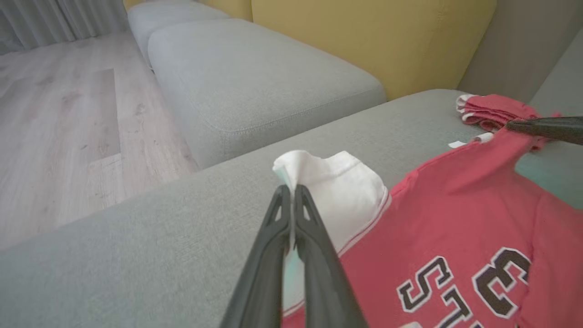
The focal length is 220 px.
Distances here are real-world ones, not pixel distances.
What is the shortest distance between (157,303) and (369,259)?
20.2cm

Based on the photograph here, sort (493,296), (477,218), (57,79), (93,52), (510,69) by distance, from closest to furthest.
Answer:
(493,296), (477,218), (510,69), (57,79), (93,52)

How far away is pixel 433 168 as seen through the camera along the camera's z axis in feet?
0.892

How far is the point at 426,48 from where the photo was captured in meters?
0.594

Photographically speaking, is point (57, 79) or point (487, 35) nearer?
point (487, 35)

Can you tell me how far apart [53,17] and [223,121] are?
10.967 feet

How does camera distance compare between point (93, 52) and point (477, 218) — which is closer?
point (477, 218)

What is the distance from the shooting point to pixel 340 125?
1.419ft

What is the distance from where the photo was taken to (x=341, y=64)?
27.98 inches

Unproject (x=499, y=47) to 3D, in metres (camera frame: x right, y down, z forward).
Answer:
(0.660, -0.400, 0.666)

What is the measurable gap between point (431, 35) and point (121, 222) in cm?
78.2

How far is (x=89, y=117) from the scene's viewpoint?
1.156m

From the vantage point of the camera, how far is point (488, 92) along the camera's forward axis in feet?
2.414

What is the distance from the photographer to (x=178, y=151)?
3.105ft

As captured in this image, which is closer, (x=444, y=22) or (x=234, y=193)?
(x=234, y=193)

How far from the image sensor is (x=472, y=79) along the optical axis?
761 mm

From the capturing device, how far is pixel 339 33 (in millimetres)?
798

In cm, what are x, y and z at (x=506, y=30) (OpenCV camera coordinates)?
(65.7, -43.7, 63.5)

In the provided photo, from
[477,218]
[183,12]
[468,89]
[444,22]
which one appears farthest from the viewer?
[183,12]

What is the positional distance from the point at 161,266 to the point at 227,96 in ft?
1.399

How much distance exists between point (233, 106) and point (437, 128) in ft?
1.386

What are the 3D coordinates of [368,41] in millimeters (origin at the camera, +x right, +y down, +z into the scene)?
(249, -429, 709)

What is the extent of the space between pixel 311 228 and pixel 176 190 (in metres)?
0.287
